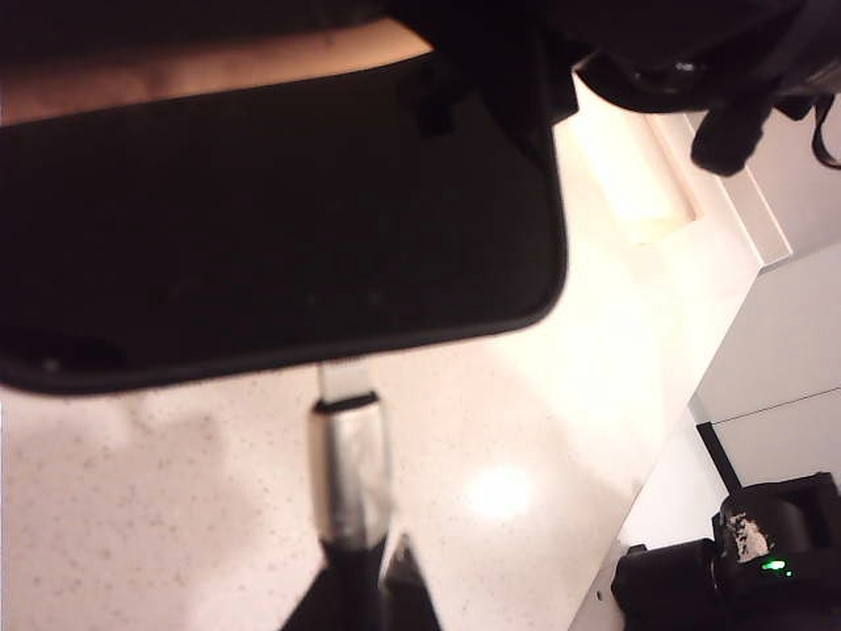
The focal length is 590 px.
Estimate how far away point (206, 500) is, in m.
0.16
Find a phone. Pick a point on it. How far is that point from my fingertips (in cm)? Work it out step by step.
Where the fingertips would meet: at (373, 556), depth ≈ 9.5 cm
Phone: at (262, 209), depth ≈ 6.6 cm
Ahead = object depth - fingertip depth = 6.6 - 9.5 = -2.9 cm
Right of the fingertips ≈ -1.0 cm
Down from the fingertips ≈ -5.0 cm
Total distance = sqrt(ahead^2 + right^2 + down^2) = sqrt((-2.9)^2 + (-1.0)^2 + (-5.0)^2) = 5.9 cm
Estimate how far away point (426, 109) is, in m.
0.08
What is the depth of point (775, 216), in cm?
105.2
